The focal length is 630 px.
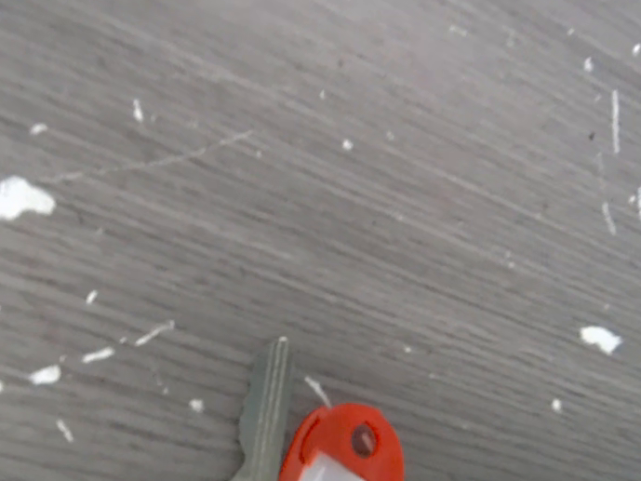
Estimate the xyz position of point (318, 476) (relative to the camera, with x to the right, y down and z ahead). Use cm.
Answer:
(-0.1, 3.9, 10.7)

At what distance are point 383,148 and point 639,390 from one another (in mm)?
85

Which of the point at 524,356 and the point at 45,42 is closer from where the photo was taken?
the point at 45,42

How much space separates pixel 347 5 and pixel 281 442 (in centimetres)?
8.9

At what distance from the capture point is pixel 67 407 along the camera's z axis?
96mm

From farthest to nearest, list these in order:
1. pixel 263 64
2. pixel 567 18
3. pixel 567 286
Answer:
pixel 567 18, pixel 567 286, pixel 263 64

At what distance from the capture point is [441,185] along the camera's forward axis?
0.471 ft

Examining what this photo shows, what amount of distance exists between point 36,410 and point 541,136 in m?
0.129

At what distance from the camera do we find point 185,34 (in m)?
0.124

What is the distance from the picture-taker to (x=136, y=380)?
0.336 ft

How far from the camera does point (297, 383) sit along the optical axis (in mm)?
116

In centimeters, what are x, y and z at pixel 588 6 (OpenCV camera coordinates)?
(7.0, -5.6, 18.1)

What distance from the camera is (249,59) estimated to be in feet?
0.422

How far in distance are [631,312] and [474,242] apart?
0.049 meters

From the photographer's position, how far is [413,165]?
14.2 cm

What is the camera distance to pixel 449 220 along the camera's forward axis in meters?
0.142

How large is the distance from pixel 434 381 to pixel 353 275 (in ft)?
0.089

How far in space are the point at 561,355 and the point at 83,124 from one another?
0.372 feet

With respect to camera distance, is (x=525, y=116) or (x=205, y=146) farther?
(x=525, y=116)

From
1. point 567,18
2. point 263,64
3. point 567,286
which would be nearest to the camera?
point 263,64

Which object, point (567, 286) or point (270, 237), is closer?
point (270, 237)

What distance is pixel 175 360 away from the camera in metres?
0.106

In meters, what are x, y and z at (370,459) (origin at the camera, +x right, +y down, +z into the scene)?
(0.009, 0.038, 0.113)
